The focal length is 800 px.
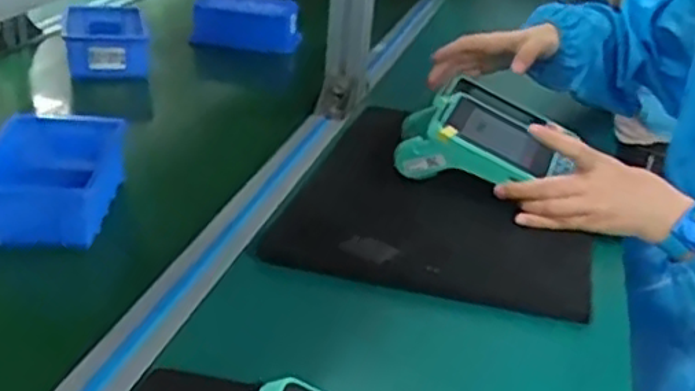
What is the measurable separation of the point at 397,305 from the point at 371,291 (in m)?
0.02

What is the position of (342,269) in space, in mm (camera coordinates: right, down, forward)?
(-4, 57, 617)

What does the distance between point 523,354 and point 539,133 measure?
0.604 ft

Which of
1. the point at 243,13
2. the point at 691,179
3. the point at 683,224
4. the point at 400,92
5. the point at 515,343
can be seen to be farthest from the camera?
the point at 400,92

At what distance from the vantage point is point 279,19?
1.05 metres

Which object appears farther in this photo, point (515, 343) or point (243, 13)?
point (243, 13)

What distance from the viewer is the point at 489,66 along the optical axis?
853 millimetres

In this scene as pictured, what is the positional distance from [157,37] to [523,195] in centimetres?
88.5

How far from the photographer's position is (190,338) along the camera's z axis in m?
0.58

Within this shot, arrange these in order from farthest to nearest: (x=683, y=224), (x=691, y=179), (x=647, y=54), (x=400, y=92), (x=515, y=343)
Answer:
(x=400, y=92), (x=647, y=54), (x=691, y=179), (x=683, y=224), (x=515, y=343)

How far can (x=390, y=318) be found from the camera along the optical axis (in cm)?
58.8

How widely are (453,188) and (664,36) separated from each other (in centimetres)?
36.7

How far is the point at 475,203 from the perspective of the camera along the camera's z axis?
69.5 cm

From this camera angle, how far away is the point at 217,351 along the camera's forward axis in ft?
1.89

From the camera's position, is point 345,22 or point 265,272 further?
point 345,22

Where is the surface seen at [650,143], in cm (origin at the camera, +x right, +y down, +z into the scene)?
(60.4, -10.4, 156.8)

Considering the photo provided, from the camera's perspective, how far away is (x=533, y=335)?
0.56 m

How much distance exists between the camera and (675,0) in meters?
0.88

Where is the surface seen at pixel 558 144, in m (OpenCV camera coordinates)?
(0.171, -0.041, 0.642)

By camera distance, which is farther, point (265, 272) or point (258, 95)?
point (258, 95)

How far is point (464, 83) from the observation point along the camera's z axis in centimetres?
80.3

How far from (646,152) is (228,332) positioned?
119.6 cm

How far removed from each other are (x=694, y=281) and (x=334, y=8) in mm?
460
